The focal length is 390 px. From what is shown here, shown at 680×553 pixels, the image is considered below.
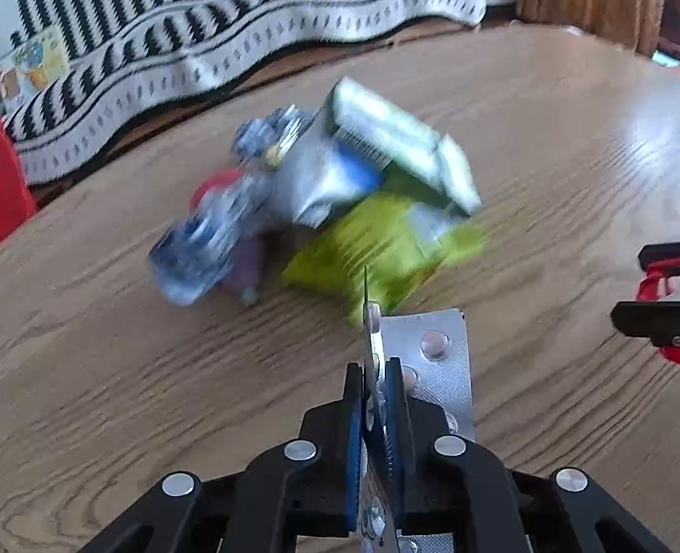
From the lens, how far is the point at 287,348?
0.656 ft

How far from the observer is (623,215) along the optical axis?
0.21 meters

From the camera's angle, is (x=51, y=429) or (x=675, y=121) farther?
(x=675, y=121)

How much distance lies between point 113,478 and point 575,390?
0.794ft

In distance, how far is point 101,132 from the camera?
779mm

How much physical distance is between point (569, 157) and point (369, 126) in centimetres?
17.2

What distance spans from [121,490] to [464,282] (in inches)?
8.66

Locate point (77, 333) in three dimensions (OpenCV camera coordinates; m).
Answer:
(-0.191, 0.041, 0.235)

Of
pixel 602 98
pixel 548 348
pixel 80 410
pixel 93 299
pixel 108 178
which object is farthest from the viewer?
pixel 108 178

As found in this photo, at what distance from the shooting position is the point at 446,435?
0.08m

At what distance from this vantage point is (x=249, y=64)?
2.737 feet

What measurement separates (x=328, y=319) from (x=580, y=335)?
133 mm

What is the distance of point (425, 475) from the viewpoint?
7.2 centimetres

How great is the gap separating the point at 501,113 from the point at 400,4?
800 mm

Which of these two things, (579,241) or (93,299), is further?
(93,299)

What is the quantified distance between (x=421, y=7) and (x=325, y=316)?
1043mm

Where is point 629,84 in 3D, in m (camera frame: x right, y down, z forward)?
(0.339, -0.231, 0.327)

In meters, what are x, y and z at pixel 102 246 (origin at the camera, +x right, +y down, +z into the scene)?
(-0.204, -0.025, 0.290)

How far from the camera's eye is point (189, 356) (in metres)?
0.21

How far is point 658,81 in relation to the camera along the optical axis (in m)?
0.33

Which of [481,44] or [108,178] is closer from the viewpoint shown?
[108,178]

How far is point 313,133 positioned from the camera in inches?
7.59

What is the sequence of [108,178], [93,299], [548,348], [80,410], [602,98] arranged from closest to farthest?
1. [548,348]
2. [80,410]
3. [93,299]
4. [602,98]
5. [108,178]
